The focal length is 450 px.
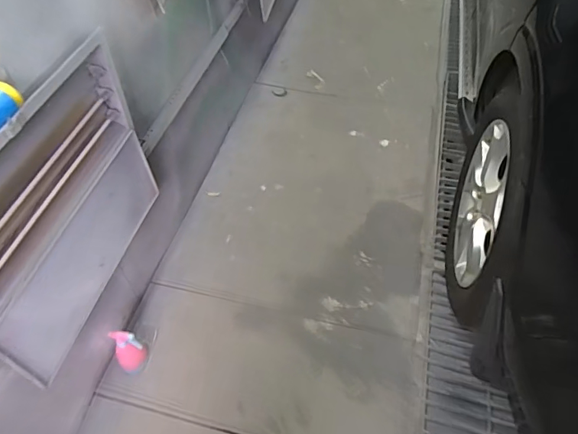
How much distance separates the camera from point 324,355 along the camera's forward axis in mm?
1431

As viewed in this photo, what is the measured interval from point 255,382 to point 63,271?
65.2 centimetres

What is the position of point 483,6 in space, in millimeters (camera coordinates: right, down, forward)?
(839, -913, 1959)

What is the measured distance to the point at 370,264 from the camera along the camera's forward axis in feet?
5.317

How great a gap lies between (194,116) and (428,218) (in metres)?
0.983

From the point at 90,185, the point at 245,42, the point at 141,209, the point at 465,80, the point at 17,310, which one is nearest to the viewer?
the point at 17,310

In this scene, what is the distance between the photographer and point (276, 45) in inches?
96.89

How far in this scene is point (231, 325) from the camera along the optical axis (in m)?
1.487

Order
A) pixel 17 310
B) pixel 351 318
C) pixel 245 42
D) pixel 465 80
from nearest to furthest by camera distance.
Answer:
1. pixel 17 310
2. pixel 351 318
3. pixel 465 80
4. pixel 245 42

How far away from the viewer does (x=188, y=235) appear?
1.722 meters

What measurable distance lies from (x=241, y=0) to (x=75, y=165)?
118.2 cm

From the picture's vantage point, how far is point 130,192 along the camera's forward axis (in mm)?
1266

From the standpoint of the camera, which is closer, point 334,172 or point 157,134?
point 157,134

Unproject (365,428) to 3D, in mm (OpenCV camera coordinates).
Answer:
(215, 596, 1293)

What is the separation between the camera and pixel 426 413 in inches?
52.41

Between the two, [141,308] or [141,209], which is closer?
[141,209]

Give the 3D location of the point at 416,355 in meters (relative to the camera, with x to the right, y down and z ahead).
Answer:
(0.395, 0.428, 1.427)

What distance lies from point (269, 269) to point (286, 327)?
0.243 meters

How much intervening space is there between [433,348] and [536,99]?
33.08 inches

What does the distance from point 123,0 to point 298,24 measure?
1.544 m

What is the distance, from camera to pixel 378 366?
141.3cm

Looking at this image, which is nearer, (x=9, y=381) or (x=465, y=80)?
(x=9, y=381)

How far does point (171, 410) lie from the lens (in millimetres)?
1328
